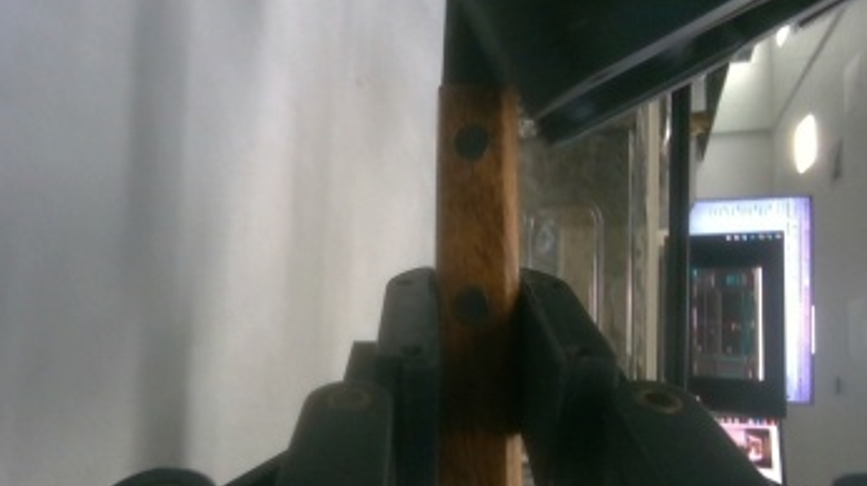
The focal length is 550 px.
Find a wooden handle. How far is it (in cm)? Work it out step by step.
Position in the image: (479, 482)
Edge pixels: (442, 330), (512, 330)
Size in the image = 512 − 442 = 70 px
True size ≈ 1.0 cm
Distance = focal length × true size ÷ size in the image = 550 × 1.0 ÷ 70 = 7.9 cm
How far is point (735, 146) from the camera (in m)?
3.410
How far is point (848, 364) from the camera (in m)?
3.039
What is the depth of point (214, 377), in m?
0.113
